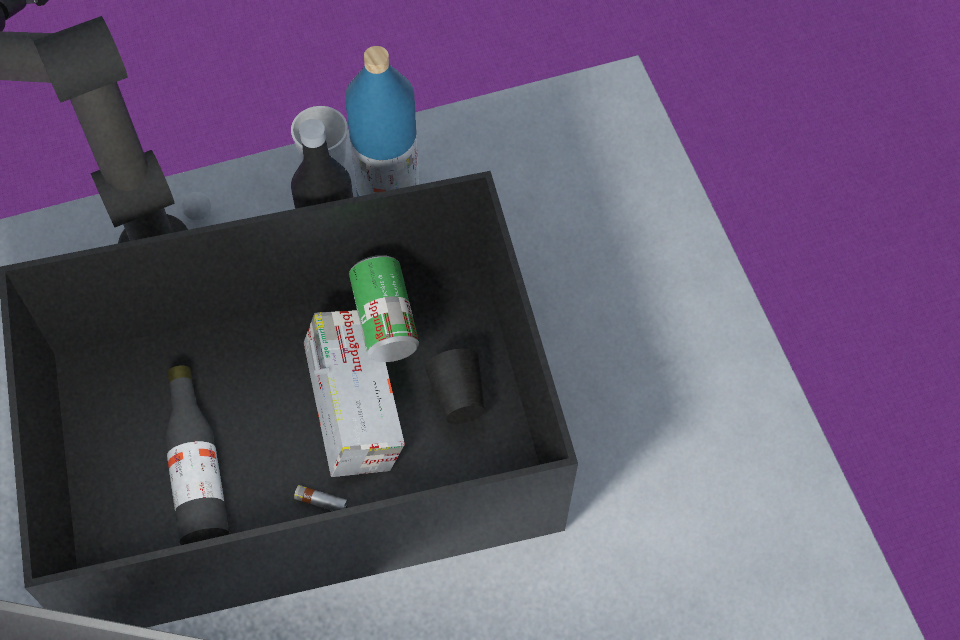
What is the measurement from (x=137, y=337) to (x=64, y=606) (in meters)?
0.42

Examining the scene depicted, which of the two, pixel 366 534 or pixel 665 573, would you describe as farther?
pixel 665 573

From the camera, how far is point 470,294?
5.942 ft

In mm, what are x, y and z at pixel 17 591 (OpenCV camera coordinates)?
(-560, 329, 1611)

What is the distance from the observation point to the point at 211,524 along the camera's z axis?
1.59 meters

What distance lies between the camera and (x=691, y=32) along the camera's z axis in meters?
3.15

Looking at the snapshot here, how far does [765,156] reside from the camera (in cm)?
297.9

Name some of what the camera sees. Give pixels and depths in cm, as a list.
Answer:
- box [352, 398]: 163.9 cm
- bottle [193, 465]: 162.4 cm

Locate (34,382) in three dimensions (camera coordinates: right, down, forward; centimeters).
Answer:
(-53.6, 7.5, 160.2)

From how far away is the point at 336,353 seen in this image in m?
1.67

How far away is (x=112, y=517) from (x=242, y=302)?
0.32 meters

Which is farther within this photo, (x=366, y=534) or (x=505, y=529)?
(x=505, y=529)

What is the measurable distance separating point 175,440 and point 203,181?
430 mm

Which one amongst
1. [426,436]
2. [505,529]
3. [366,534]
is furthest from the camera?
[426,436]

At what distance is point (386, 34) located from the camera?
313.4 cm

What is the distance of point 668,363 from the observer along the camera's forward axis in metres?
1.77

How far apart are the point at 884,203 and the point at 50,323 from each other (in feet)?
6.26

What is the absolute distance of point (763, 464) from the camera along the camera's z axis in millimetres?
1701
